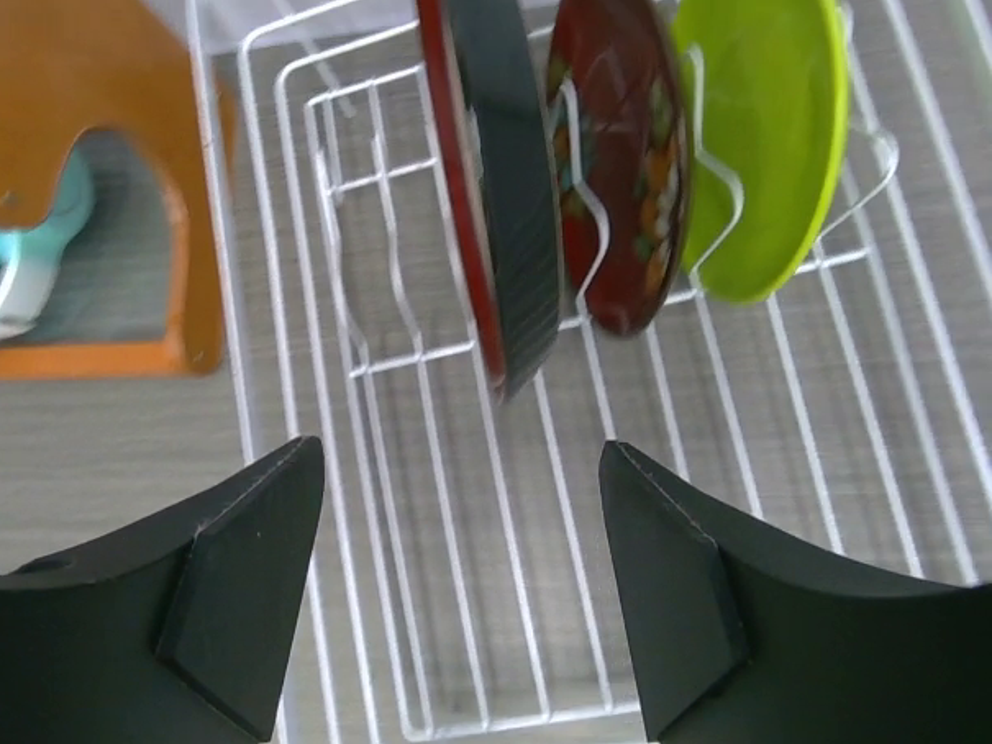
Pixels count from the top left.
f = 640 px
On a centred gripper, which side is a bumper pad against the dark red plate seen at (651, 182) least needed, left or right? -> Left.
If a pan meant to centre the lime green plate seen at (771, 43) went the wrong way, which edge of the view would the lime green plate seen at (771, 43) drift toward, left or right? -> Right.
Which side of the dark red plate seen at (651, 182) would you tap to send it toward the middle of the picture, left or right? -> Right.
